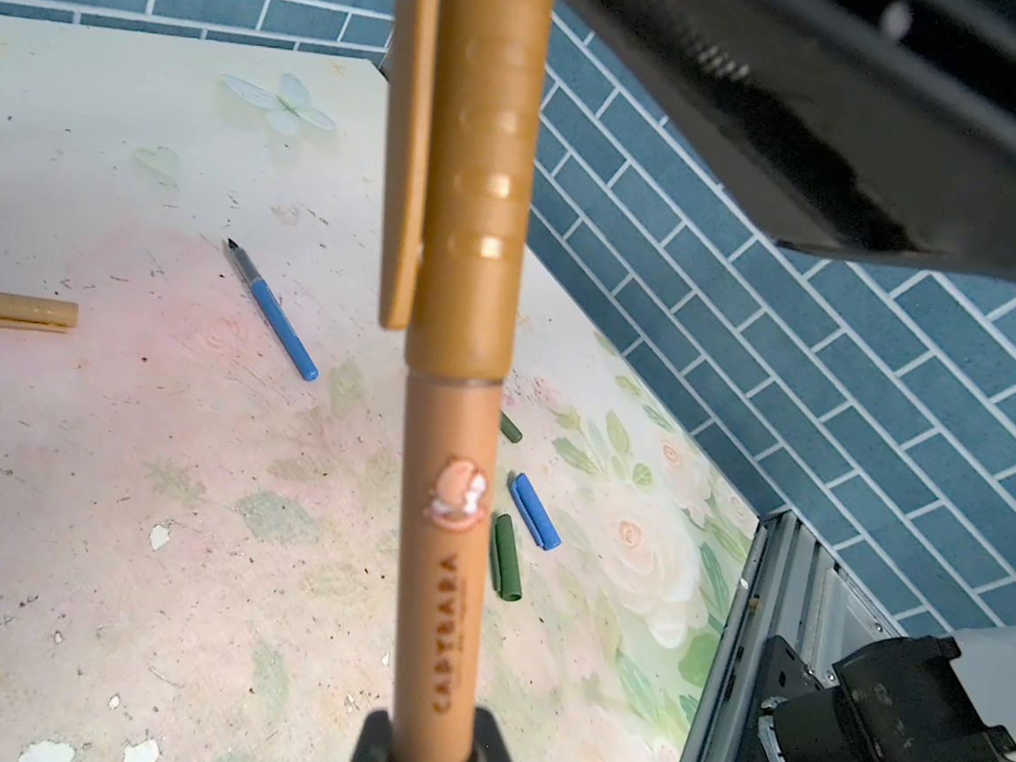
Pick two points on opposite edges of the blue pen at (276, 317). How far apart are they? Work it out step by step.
Actual span ~ 12.0 cm
Edges: (230, 240), (313, 379)
Span in the image = sqrt((313 - 230)**2 + (379 - 240)**2) = 162 px
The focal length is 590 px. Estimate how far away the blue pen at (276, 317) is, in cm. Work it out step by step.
Depth = focal length * actual span / span in the image = 590 * 12.0 / 162 = 43.7 cm
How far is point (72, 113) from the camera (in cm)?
43.5
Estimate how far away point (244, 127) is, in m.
0.538
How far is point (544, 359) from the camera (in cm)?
59.4
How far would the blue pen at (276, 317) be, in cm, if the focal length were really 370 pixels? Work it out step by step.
Depth = focal length * actual span / span in the image = 370 * 12.0 / 162 = 27.4 cm
